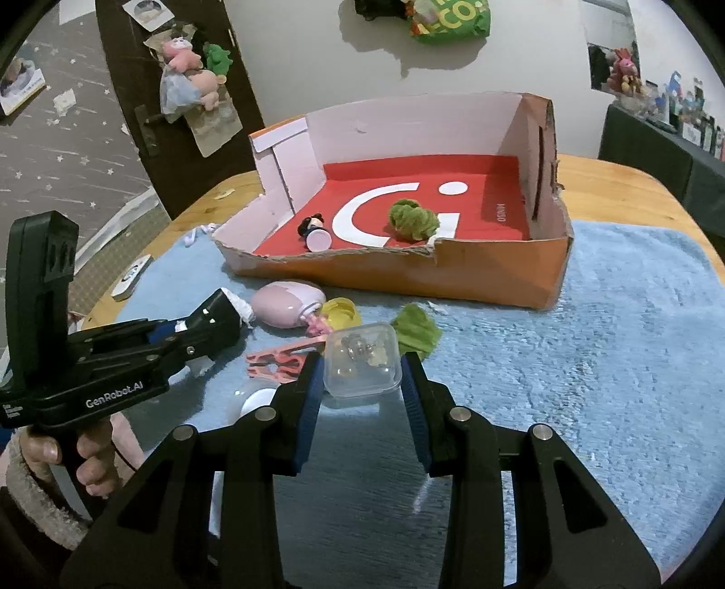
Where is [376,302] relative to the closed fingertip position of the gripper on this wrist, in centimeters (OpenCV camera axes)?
(1.0, -2.7, 6.0)

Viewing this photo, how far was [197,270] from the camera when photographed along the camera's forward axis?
296 mm

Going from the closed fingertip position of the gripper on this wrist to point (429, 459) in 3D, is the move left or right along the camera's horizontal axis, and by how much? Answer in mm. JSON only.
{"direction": "right", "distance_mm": 17}

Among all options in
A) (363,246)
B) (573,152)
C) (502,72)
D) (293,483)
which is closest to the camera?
(293,483)

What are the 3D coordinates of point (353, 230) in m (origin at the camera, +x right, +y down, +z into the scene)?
(-0.007, -0.055, 0.260)

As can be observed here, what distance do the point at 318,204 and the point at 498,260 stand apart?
0.830ft

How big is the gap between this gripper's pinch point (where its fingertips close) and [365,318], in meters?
0.06

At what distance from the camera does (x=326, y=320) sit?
0.549ft

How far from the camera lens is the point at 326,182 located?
1.231 ft

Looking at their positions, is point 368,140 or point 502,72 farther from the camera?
point 502,72

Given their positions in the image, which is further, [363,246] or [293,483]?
[363,246]

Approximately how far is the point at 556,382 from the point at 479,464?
98mm

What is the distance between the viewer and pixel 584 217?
8.31 inches

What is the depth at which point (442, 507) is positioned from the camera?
0.299ft

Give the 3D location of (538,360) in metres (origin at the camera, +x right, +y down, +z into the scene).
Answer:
(0.098, 0.040, 0.128)

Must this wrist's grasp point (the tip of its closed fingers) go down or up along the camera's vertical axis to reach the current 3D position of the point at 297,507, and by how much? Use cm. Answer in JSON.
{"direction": "down", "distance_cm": 7.0}

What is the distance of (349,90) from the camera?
1.13 meters

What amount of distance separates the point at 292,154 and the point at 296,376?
0.27 metres

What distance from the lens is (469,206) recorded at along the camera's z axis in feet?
0.82

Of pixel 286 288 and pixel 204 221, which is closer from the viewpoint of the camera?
pixel 286 288

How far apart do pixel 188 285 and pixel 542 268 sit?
0.33 m

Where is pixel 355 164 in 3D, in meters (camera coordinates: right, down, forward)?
(-0.007, -0.164, 0.345)

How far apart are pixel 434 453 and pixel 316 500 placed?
0.08 m

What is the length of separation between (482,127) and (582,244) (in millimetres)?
166

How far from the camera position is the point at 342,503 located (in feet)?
0.34

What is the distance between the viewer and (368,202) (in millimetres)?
301

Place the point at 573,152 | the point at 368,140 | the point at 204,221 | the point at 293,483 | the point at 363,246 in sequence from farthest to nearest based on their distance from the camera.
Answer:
the point at 573,152, the point at 204,221, the point at 368,140, the point at 363,246, the point at 293,483
